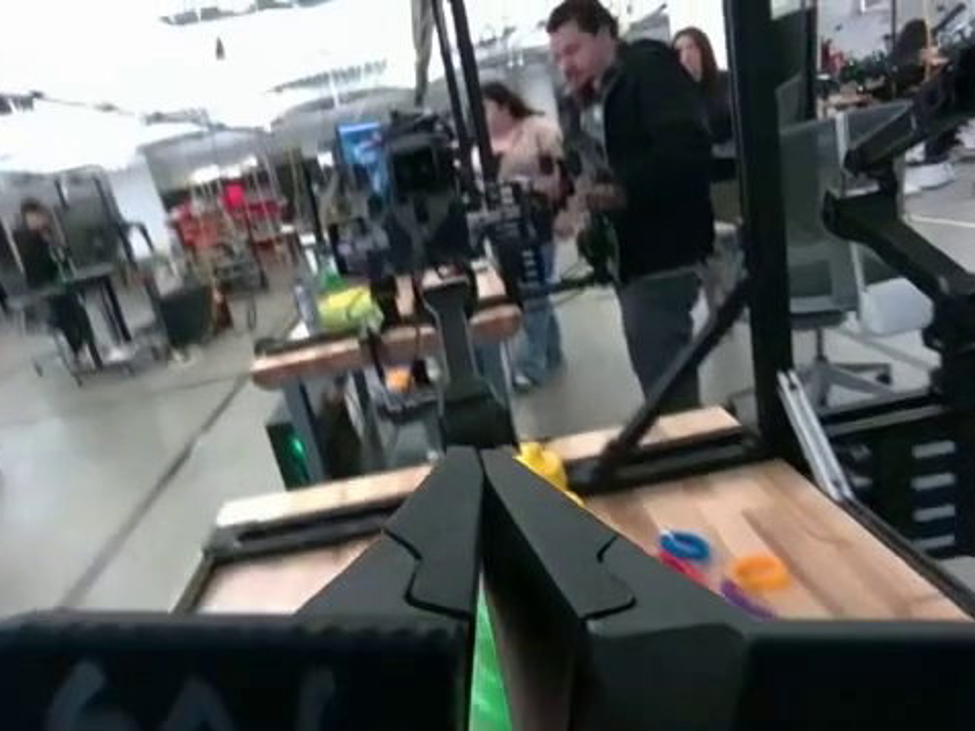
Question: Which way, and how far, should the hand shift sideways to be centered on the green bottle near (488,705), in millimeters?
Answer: Right: 31 millimeters

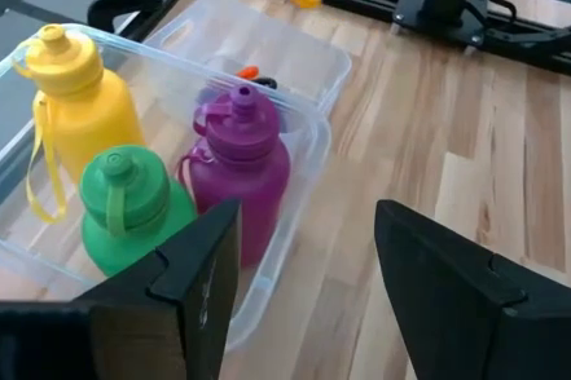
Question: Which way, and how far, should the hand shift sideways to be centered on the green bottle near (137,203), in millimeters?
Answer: Left: 80 millimeters

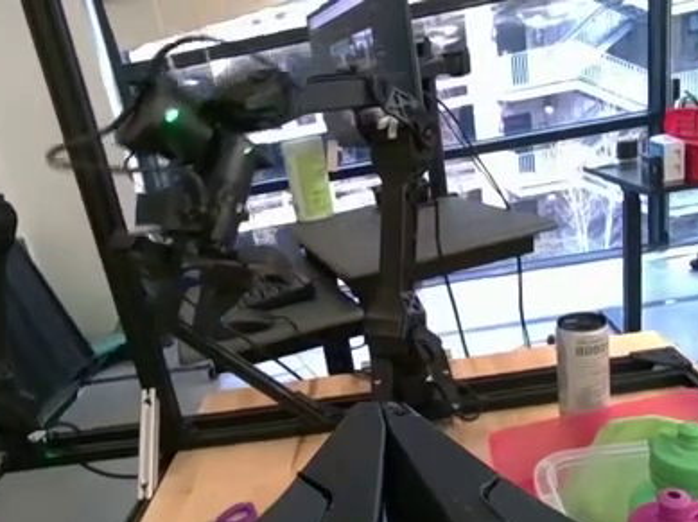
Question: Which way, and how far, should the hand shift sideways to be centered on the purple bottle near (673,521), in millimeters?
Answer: Right: 178 millimeters

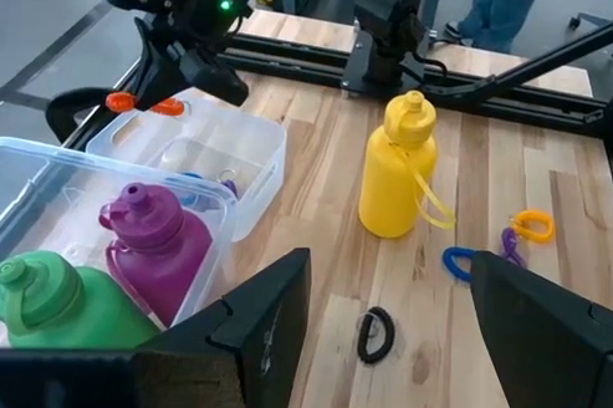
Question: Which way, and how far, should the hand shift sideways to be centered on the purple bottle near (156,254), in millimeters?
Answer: Left: 159 millimeters

